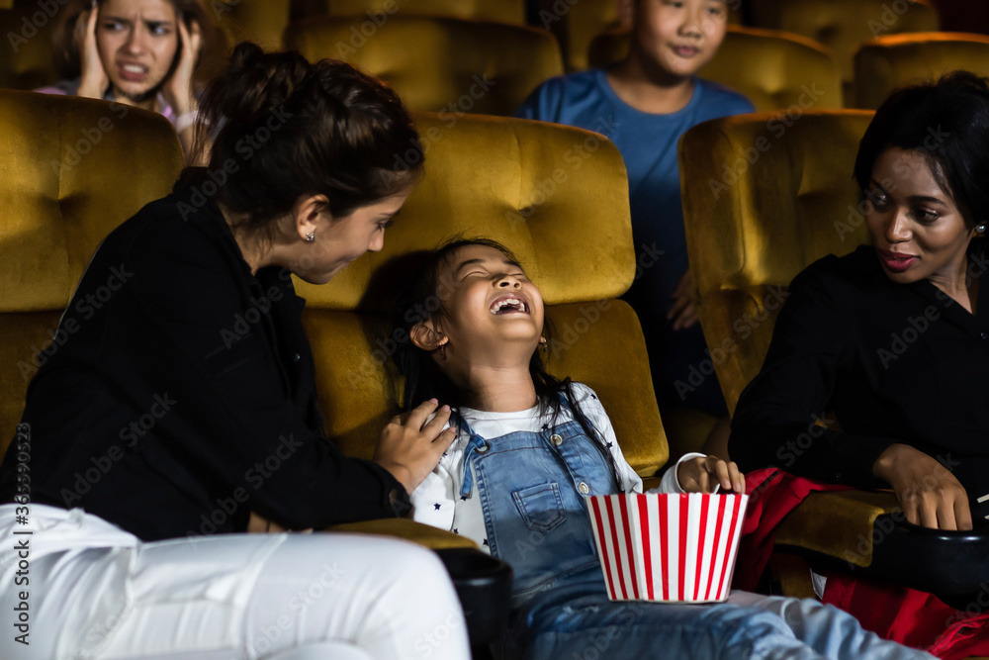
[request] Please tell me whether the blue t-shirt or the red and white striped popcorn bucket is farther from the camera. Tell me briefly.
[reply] The blue t-shirt lies farther out.
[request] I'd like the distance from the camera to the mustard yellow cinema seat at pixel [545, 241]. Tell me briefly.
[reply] Estimated at 2.06 meters.
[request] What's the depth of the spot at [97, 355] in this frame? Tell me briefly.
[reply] Roughly 1.47 meters.
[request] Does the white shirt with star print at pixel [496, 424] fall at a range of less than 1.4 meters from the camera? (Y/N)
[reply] N
